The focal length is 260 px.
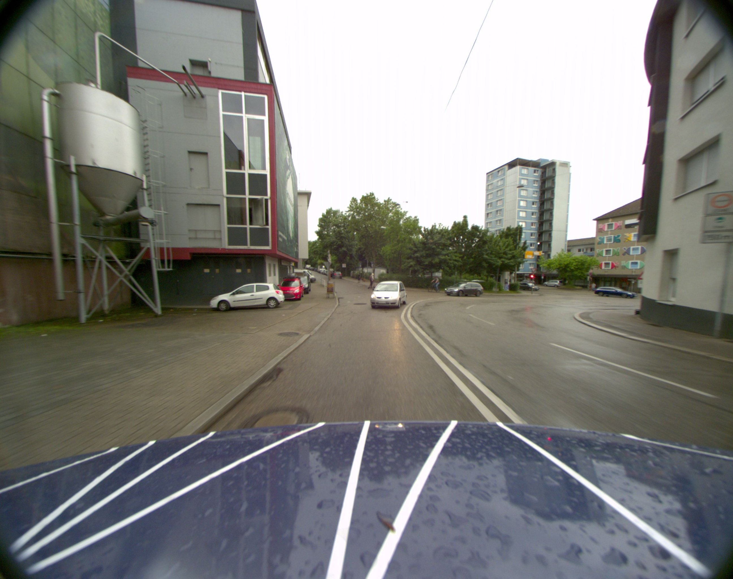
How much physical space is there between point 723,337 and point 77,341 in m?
18.5

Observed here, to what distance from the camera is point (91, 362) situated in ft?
17.6

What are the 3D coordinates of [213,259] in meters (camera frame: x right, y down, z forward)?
(-9.80, -2.06, 16.29)

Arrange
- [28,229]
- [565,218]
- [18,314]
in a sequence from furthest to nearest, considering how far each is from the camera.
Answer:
[565,218]
[28,229]
[18,314]

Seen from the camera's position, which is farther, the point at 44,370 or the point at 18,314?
the point at 18,314

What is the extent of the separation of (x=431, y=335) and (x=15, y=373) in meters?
8.88

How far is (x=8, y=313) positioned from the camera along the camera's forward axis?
9.27 metres

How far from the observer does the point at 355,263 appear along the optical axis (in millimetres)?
64609

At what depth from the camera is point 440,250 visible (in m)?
33.7

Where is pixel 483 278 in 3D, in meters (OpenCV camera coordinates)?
(19.04, -2.36, 42.53)

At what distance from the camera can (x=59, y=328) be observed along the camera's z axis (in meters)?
10.1

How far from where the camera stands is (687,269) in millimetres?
8665

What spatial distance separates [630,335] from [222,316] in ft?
54.1

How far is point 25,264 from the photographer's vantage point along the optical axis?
9.79m

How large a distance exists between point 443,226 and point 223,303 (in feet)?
90.4

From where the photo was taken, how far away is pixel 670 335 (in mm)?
8058

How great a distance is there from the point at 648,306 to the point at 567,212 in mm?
72806

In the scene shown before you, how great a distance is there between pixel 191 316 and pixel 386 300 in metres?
10.3

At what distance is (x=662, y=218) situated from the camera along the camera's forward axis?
10437 millimetres

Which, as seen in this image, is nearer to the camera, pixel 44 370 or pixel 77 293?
pixel 44 370

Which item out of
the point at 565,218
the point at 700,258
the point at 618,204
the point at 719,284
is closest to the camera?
the point at 719,284

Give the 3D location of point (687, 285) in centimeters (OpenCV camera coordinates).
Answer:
(1072, -25, 863)

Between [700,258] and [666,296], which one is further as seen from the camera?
[666,296]
